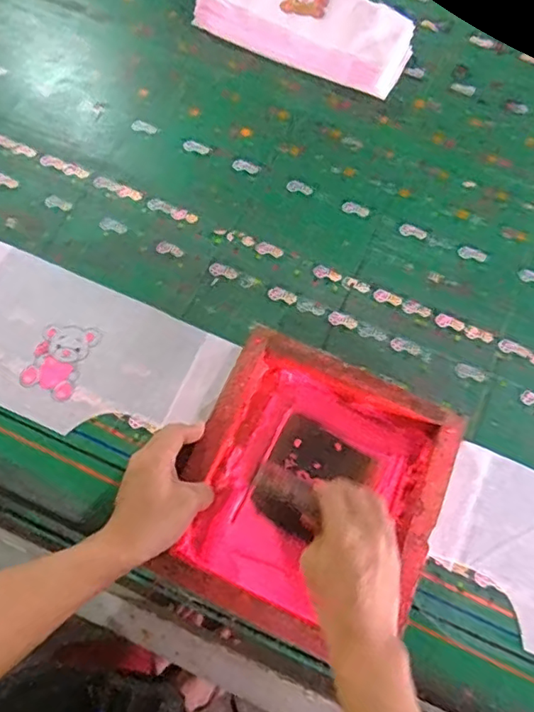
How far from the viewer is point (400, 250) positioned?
687 mm

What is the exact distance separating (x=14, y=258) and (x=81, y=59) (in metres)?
0.312

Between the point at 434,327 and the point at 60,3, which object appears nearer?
the point at 434,327

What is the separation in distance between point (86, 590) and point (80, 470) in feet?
0.501

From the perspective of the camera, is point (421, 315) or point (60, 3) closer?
point (421, 315)

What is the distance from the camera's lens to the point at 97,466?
56.7cm

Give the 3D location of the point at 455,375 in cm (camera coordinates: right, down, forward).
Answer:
(21.1, 2.2, 62.5)

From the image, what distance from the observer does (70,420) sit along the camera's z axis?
57.9 centimetres

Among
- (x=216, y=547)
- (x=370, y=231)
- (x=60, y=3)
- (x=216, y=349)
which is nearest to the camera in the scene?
(x=216, y=547)

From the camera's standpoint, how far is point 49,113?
2.423 ft

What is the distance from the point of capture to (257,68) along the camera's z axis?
75.0 cm

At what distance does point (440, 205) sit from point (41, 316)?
0.508 metres

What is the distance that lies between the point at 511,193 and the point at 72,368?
0.589 m

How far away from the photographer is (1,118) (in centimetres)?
76.0

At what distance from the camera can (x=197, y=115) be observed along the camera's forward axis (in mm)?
739

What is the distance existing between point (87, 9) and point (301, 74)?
1.141 feet

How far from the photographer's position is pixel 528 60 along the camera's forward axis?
80.1 cm

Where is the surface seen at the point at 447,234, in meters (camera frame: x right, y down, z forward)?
(0.227, -0.153, 0.697)

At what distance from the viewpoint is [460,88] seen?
765 millimetres

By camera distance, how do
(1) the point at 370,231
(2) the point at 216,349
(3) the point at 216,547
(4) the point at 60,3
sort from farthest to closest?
(4) the point at 60,3, (1) the point at 370,231, (2) the point at 216,349, (3) the point at 216,547

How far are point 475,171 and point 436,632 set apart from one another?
1.821 feet

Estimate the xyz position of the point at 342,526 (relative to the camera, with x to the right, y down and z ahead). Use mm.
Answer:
(61, 139, 453)

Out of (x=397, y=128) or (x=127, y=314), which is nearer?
(x=127, y=314)
